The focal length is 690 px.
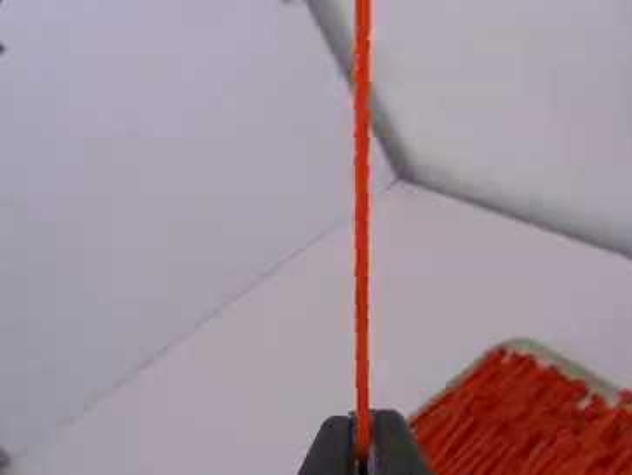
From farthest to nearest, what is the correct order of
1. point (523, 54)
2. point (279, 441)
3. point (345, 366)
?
1. point (345, 366)
2. point (279, 441)
3. point (523, 54)

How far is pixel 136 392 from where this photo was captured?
85.8 cm

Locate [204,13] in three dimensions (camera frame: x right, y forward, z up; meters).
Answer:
(-0.136, 0.831, 0.275)

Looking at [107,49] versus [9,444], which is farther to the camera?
[9,444]

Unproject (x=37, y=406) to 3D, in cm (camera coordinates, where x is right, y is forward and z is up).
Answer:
(-33.8, 86.6, -20.5)

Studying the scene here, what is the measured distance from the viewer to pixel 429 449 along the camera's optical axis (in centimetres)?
53.6

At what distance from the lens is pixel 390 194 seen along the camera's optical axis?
0.98 metres

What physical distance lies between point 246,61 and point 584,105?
1.460 ft

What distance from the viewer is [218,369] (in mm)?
810

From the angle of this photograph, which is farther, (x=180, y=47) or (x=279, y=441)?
(x=180, y=47)

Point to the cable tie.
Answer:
(364, 107)

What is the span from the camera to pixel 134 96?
32.36 inches

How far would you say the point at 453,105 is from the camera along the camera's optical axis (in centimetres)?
77.4

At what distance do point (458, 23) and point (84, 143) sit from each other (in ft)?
1.48

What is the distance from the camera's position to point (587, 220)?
2.235ft

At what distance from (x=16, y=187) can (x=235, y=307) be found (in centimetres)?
30.3

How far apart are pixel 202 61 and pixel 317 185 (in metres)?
0.23

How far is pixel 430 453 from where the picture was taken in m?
0.53
